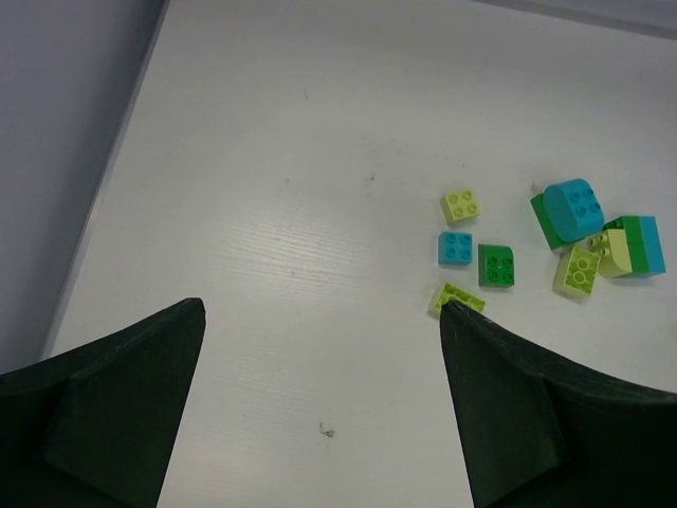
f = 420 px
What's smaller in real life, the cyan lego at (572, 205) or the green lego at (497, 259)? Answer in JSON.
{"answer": "green lego"}
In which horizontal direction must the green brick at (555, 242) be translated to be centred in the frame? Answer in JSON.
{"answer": "left"}
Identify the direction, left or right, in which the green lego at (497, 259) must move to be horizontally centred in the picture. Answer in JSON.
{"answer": "left"}
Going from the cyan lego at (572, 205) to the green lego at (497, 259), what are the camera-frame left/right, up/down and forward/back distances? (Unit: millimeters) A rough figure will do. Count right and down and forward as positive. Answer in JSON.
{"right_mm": -70, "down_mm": 54, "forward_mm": 18}
